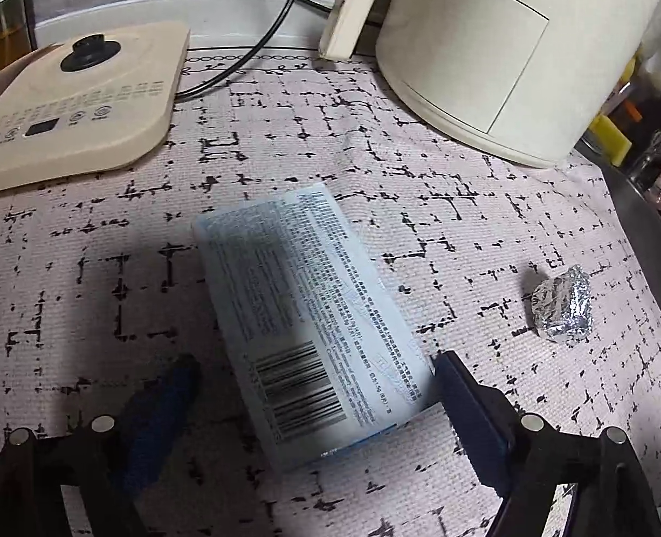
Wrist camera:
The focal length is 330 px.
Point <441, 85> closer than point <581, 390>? No.
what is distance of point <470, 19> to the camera ~16.5 cm.
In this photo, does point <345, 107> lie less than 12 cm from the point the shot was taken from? No.
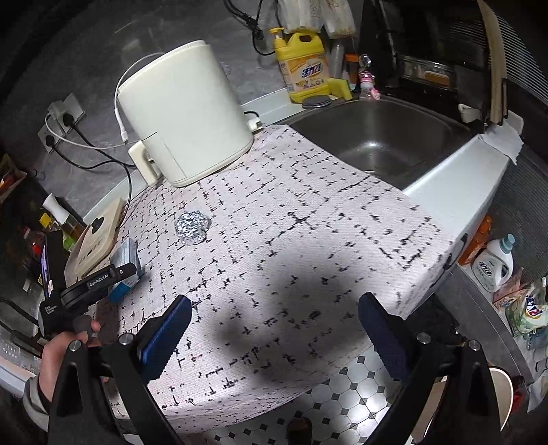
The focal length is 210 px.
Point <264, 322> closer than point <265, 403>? Yes.
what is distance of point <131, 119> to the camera ~26.4 cm.
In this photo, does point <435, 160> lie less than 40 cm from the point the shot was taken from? Yes.
